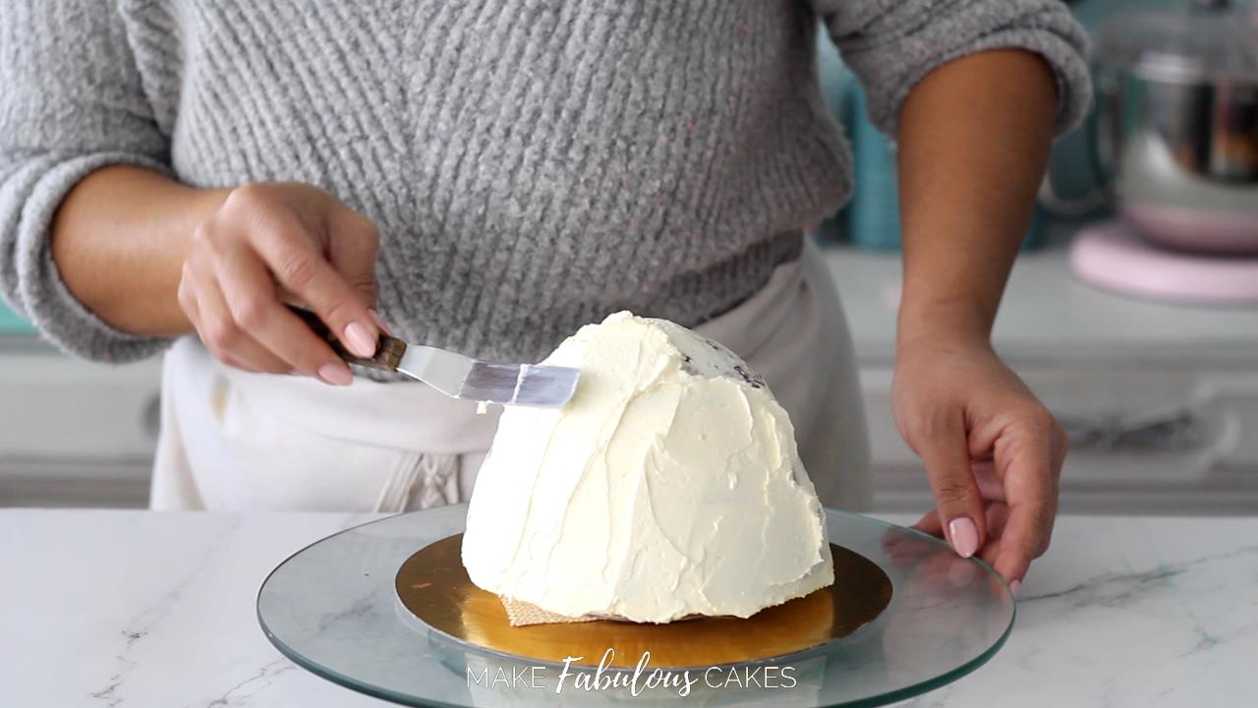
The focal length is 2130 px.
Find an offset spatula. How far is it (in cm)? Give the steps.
Position in the image: (458, 371)
Opposite edges: (290, 308), (571, 395)
Span in pixels = sqrt((571 - 290)**2 + (395 - 308)**2) = 294 px
Real span ~ 12.4 cm
Distance from the camera = focal length * real span / span in pixels = 2130 * 12.4 / 294 = 89.8 cm
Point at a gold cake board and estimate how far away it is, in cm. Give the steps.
Position in the image: (629, 640)
Opposite edges: (399, 599), (871, 621)
Span in pixels = sqrt((871 - 399)**2 + (621 - 599)**2) = 473 px
Real span ~ 19.1 cm
Distance from the camera = focal length * real span / span in pixels = 2130 * 19.1 / 473 = 86.0 cm
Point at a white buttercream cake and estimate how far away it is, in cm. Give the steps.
Position in the image: (647, 487)
Opposite edges: (476, 489), (810, 484)
Span in pixels = sqrt((810 - 476)**2 + (489 - 484)**2) = 334 px
Real span ~ 13.7 cm
Distance from the camera = focal length * real span / span in pixels = 2130 * 13.7 / 334 = 87.4 cm
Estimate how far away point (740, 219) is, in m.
1.092
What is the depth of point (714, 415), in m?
0.885
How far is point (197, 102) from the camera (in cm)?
105.9
